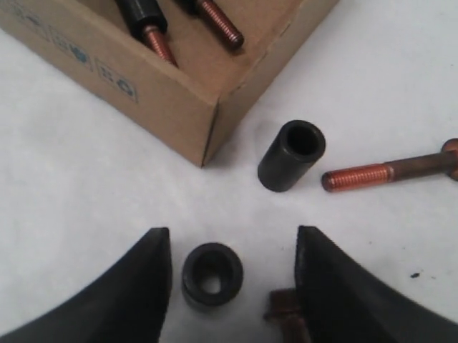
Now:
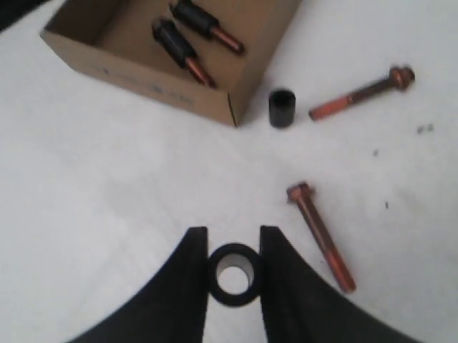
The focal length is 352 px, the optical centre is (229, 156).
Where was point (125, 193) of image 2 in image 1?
out of view
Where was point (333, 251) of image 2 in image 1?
out of view
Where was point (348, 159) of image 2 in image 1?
hidden
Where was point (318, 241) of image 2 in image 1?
out of view
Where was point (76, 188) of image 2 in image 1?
out of view
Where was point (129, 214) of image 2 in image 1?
out of view
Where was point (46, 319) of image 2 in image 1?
out of view
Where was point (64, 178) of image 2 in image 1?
out of view
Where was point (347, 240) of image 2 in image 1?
out of view
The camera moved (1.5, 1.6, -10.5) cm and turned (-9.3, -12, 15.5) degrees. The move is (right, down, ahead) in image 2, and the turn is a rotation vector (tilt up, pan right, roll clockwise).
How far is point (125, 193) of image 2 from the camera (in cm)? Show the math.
Same point in image 1: out of view, so can't triangulate
Depth ≈ 25.0 cm
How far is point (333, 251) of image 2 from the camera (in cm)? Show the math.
Same point in image 1: out of view, so can't triangulate
Depth ≈ 21.1 cm
